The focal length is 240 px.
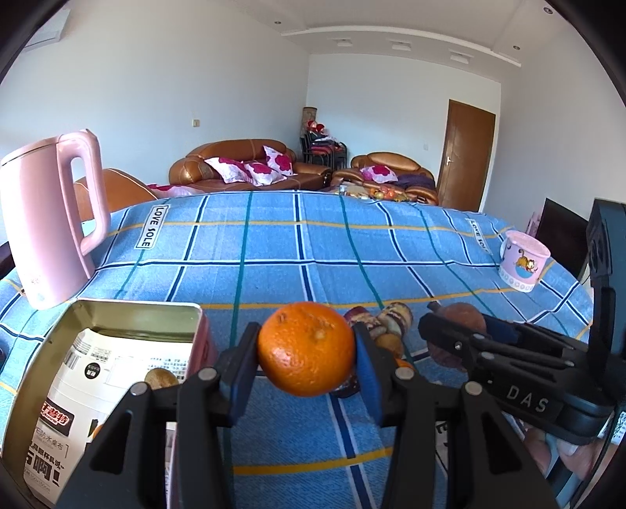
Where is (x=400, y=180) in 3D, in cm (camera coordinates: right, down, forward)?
(135.3, -126.0, 309.6)

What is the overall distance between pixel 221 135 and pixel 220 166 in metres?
0.836

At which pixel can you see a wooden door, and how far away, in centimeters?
[466,155], 310.3 centimeters

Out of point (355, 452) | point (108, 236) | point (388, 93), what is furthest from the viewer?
point (388, 93)

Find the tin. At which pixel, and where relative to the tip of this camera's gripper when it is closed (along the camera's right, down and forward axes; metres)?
[117, 313], offset (-0.169, 0.007, 0.033)

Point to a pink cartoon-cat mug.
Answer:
[522,260]

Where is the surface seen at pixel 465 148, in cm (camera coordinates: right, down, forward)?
(274.0, -204.5, 304.9)

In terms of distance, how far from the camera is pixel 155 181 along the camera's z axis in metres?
1.971

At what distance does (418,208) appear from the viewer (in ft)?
1.379

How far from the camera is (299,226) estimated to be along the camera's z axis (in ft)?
1.166

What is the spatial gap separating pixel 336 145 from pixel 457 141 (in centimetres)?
216.4

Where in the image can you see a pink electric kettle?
(51,223)

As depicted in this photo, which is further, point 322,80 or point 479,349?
point 322,80

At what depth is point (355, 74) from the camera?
10.510ft

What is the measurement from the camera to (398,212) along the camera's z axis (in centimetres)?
41.0

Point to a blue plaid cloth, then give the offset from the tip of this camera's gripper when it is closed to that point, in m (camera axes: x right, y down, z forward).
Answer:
(313, 251), offset (0.010, -0.058, 0.197)

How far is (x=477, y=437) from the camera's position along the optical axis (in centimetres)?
4.0

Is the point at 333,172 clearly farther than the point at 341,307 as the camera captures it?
Yes

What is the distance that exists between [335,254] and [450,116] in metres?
4.365

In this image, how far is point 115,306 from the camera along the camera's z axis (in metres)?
0.159

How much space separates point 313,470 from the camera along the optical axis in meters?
0.108

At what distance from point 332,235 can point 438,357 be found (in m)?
0.245
